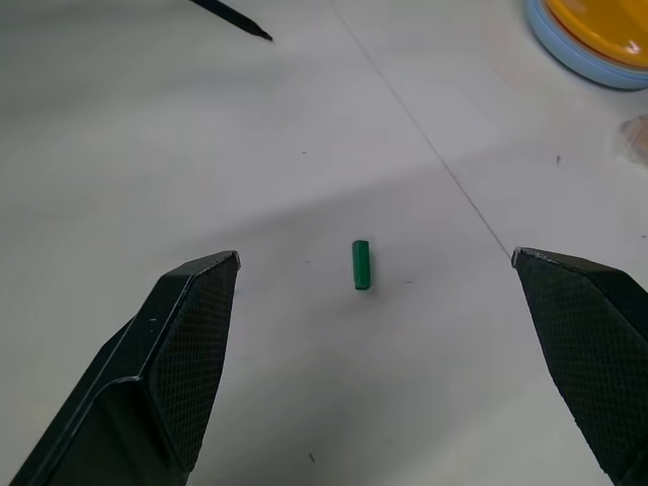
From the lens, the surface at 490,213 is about 33.3 cm away.
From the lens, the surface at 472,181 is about 34.6 cm away.
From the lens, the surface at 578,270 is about 7.7 cm away.
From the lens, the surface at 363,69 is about 37.7 cm away.
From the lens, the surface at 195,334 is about 7.4 cm away.
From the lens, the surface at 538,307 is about 9.2 cm away.
